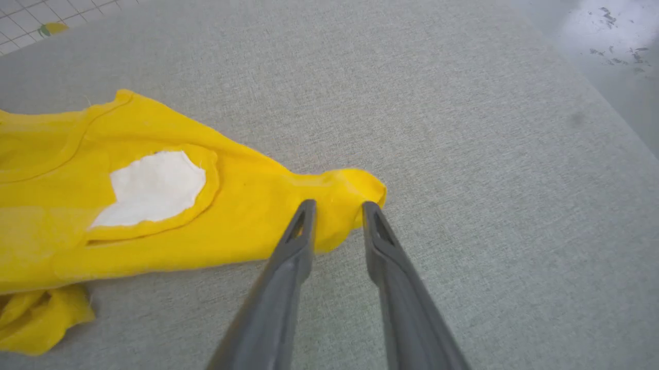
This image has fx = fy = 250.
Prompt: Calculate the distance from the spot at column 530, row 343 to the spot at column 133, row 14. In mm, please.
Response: Just about 435 millimetres.

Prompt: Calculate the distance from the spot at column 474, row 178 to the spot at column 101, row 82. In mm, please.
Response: Just about 305 millimetres.

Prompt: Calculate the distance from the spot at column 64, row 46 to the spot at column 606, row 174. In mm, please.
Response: Just about 489 millimetres.

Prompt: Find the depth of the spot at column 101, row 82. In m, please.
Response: Roughly 0.209 metres from the viewpoint.

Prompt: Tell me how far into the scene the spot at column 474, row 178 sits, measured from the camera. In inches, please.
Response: The camera is 6.5 inches from the spot at column 474, row 178.

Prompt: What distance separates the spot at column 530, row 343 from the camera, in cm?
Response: Maybe 13.3 centimetres.

